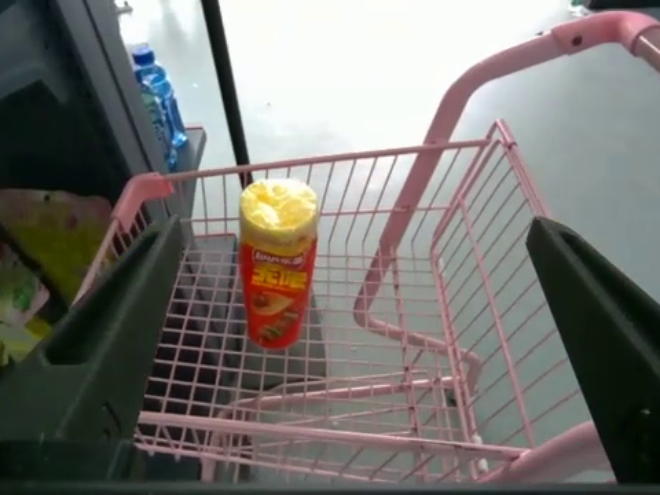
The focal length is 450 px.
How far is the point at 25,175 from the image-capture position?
532 millimetres

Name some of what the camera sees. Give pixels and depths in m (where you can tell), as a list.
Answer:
- can (277,261): 0.415 m
- cart (527,62)

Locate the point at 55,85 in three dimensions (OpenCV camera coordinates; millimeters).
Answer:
(-274, -161, 438)

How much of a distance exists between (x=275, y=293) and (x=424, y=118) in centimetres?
169.9

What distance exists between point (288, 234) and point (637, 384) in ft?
1.025

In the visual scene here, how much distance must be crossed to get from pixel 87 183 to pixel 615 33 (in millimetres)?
602

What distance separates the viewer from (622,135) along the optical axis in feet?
5.910

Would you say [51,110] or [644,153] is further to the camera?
[644,153]

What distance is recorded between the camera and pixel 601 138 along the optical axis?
1794mm

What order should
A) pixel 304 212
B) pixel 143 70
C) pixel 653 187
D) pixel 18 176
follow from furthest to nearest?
pixel 653 187 → pixel 143 70 → pixel 18 176 → pixel 304 212

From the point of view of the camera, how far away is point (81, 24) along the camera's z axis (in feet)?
1.530

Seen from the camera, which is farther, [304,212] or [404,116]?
[404,116]

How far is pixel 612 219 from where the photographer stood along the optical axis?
1525 millimetres

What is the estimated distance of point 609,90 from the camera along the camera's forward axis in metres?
2.012

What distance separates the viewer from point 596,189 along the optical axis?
161.6 cm

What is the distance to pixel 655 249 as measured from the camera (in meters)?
1.443

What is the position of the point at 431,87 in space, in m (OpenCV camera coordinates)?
(0.472, -0.755, 2.131)

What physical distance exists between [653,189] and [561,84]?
69.7cm
